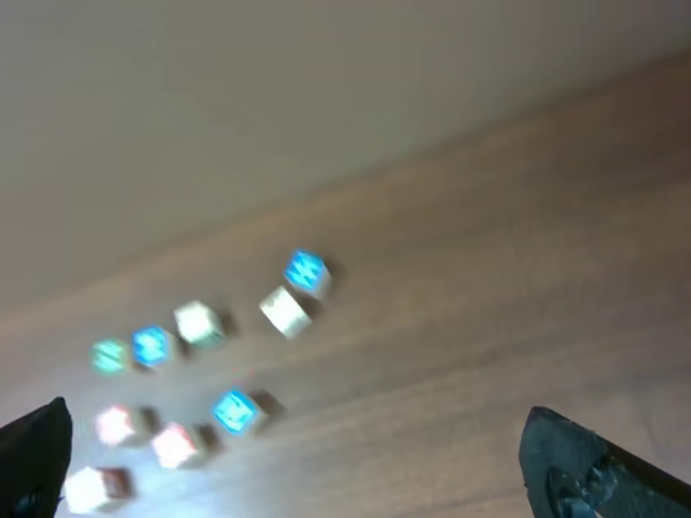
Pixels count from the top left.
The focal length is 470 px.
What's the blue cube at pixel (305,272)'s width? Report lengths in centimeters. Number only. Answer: 4.6
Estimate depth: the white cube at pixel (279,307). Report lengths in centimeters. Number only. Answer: 45.8
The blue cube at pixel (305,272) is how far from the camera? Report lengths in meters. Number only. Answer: 0.467
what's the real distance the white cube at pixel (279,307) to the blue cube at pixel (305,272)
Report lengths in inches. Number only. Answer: 1.7
